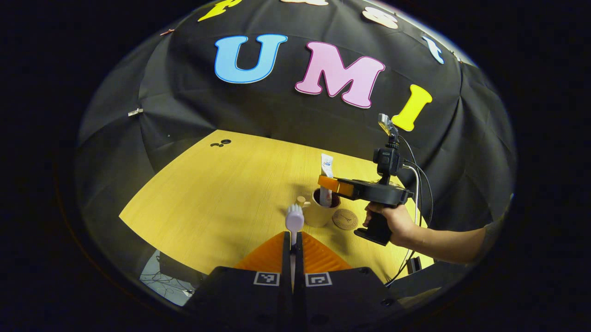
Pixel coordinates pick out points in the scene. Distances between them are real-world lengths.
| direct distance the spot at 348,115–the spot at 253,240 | 0.676 m. |
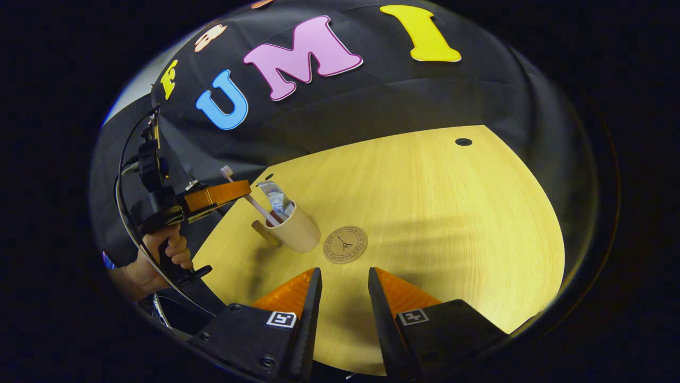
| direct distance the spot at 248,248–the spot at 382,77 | 0.718 m. |
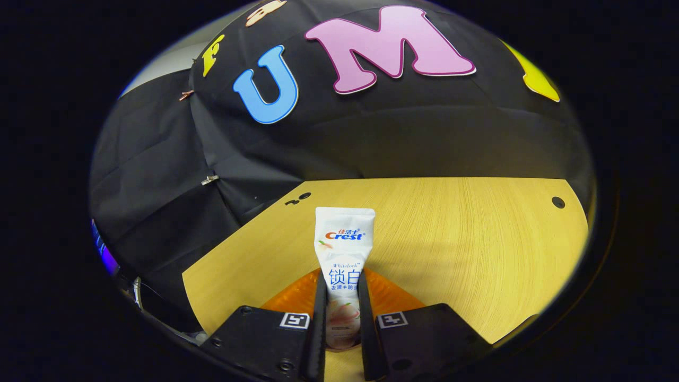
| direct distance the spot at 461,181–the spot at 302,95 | 0.545 m. |
